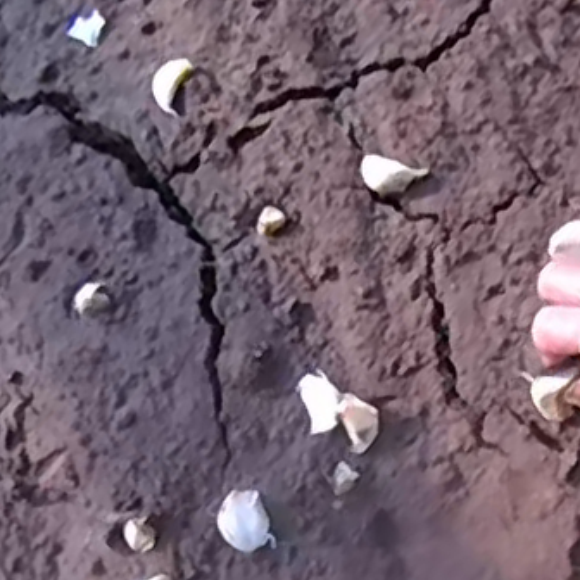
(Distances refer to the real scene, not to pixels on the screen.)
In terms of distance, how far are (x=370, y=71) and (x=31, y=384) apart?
269 millimetres

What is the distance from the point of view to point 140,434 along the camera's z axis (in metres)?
0.549

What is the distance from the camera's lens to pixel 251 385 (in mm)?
547

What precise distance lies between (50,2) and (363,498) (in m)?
0.379

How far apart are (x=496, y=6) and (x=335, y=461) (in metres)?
0.303

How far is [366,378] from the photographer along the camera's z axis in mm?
541

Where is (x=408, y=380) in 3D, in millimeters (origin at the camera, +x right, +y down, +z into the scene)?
(65, 50, 538)

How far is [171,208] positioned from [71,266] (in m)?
0.067

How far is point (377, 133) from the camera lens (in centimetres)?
58.8

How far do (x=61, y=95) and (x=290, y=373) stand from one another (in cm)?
22.8

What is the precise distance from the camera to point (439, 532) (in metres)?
0.511

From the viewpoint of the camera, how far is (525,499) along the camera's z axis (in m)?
0.500

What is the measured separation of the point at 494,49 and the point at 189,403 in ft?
0.913

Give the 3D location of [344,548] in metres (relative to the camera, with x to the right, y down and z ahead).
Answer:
(0.029, 0.139, 0.518)

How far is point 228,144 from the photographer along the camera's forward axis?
59.7 centimetres

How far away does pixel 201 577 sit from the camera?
20.60 inches

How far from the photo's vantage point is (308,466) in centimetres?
53.4

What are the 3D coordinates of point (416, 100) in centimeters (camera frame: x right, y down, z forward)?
(7.5, -10.9, 59.2)
